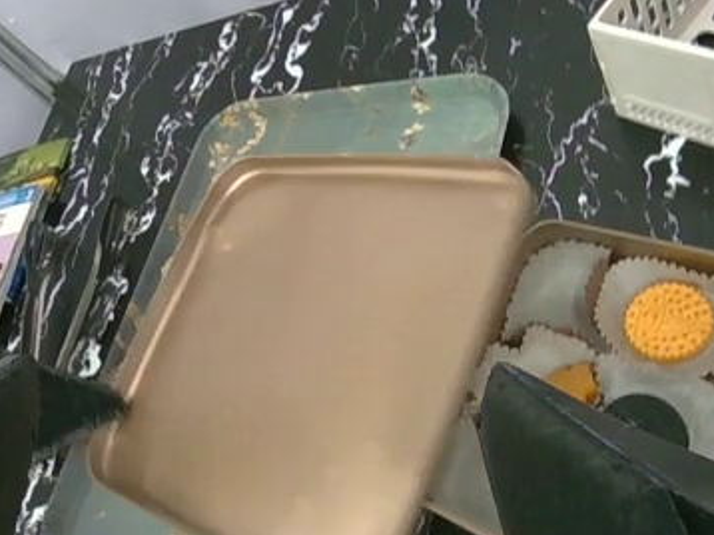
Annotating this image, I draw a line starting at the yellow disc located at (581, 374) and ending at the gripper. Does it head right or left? Left.
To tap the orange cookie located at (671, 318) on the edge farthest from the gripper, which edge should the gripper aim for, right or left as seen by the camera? Right.
